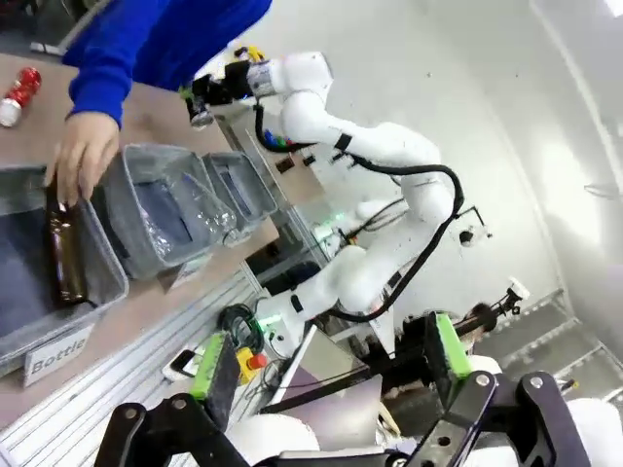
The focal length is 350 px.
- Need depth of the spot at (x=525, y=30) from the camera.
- About 1.86 metres.
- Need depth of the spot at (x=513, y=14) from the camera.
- About 1.84 metres.
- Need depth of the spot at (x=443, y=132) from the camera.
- About 3.11 metres.
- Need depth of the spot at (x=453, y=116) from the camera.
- About 3.05 metres.
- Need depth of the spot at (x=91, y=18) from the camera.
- About 1.64 metres.
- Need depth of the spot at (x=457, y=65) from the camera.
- About 2.90 metres.
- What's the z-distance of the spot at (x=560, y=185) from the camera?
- It's roughly 2.52 metres from the lens.
